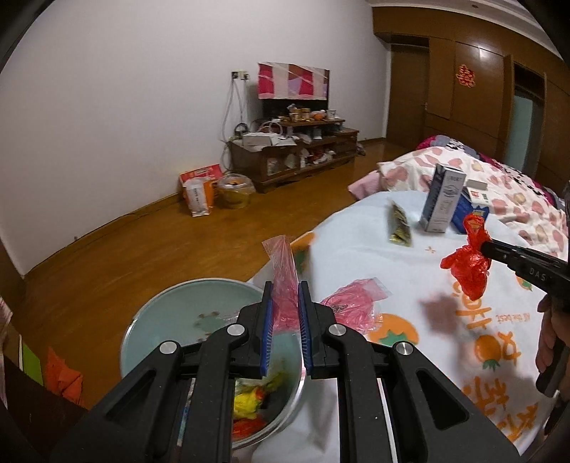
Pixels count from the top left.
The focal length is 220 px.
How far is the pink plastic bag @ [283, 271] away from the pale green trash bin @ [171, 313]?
24.3 cm
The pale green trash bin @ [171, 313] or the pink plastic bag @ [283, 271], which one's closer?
the pink plastic bag
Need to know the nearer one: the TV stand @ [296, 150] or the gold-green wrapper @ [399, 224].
the gold-green wrapper
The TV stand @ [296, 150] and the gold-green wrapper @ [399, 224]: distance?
170.2 cm
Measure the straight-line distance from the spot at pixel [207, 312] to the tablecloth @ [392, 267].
28.6 cm
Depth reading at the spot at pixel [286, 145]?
170.6 cm
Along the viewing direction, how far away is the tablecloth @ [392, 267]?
28.2 cm
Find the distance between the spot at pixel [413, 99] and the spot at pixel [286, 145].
312.1 cm
